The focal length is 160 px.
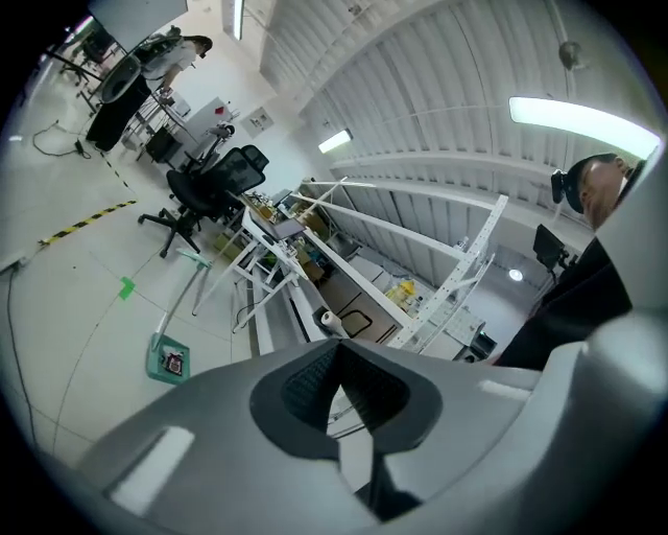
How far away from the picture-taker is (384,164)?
2501mm

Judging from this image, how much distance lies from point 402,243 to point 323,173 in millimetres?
3412

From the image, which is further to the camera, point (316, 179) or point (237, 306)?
point (316, 179)

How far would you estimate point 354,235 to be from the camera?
2.06 m

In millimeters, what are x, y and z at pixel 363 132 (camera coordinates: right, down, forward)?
(461, -2272, 2198)

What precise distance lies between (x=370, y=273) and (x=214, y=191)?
2.71 meters

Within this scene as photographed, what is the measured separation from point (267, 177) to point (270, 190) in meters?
0.30

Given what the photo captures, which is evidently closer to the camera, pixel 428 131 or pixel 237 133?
pixel 428 131

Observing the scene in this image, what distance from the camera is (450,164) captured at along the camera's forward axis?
139.2 centimetres

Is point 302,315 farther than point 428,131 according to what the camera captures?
No

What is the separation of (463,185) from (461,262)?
5.875 feet

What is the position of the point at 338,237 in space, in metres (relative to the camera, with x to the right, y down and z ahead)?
(0.054, -0.738, 4.167)

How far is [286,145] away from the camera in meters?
2.92

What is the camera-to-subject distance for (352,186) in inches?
74.67

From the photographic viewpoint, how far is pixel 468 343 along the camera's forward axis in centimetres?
145.3

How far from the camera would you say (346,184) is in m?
1.96

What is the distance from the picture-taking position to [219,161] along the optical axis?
1176 millimetres
